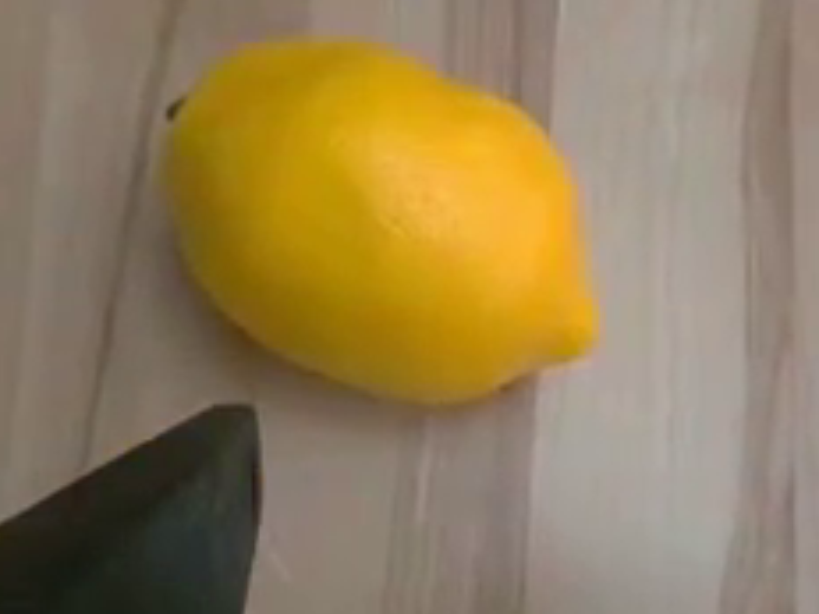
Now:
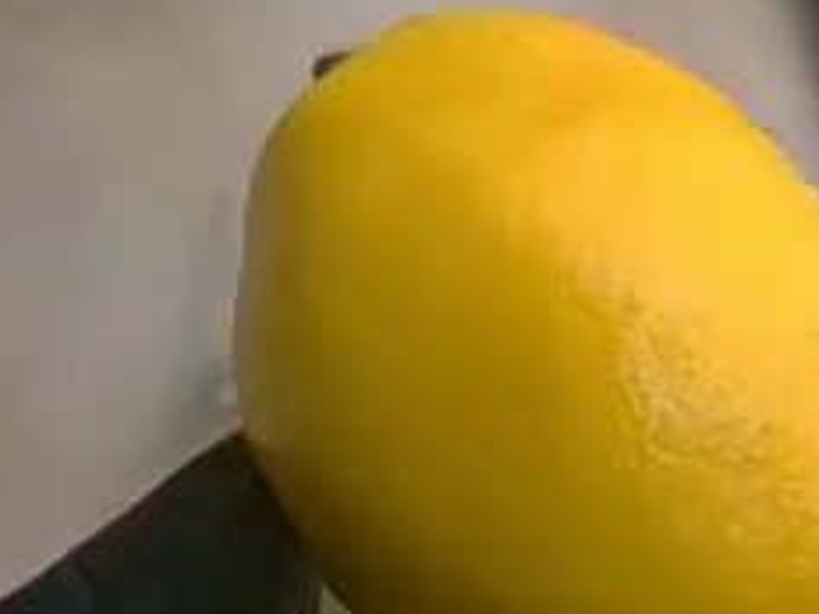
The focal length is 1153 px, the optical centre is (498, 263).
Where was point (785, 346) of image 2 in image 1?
moved
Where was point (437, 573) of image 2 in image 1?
moved
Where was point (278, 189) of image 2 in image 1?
moved
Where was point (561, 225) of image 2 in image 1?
moved
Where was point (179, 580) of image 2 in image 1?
on the gripper
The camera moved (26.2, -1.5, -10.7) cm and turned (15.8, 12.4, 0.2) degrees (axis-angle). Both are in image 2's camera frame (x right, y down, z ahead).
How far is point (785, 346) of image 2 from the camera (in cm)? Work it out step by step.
In image 1: it moved, so can't triangulate
Depth by eye ≈ 8.1 cm
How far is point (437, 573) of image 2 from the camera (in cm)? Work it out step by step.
In image 1: it moved, so can't triangulate
Depth by eye ≈ 8.2 cm
